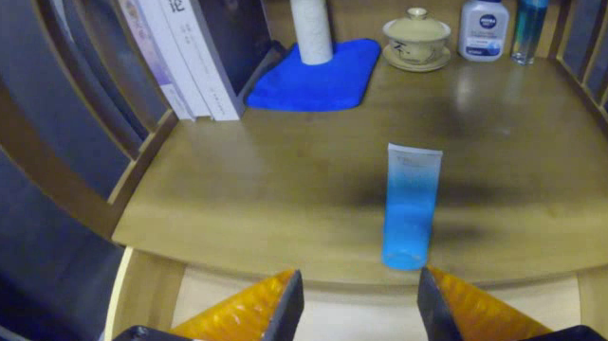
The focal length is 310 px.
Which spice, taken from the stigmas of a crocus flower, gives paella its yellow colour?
Saffron
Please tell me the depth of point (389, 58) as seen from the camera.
352 millimetres
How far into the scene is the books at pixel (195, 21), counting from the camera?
243 millimetres
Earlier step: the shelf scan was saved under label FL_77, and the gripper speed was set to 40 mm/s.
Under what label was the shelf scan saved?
FL_77
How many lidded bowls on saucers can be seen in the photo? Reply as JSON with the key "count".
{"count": 1}
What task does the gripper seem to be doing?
It seems to be reaching to pick up the tube standing near the front edge of the wooden surface.
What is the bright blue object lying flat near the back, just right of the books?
A folded blue cloth
